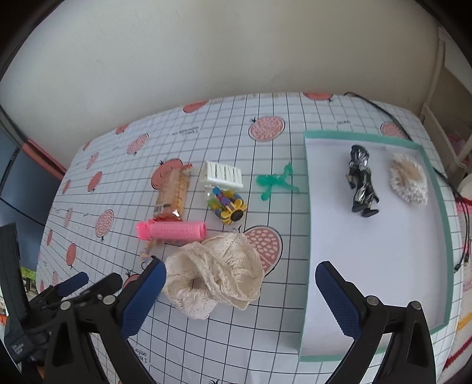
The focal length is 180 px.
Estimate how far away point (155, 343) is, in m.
0.188
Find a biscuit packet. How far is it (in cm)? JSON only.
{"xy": [173, 192], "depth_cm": 25.4}
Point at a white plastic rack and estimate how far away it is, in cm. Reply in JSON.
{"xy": [224, 174], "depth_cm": 22.3}
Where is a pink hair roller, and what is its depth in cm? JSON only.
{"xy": [173, 231], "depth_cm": 22.4}
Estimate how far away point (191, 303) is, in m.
0.169
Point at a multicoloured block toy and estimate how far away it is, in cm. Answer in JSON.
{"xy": [227, 203], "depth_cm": 20.8}
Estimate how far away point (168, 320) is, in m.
0.201
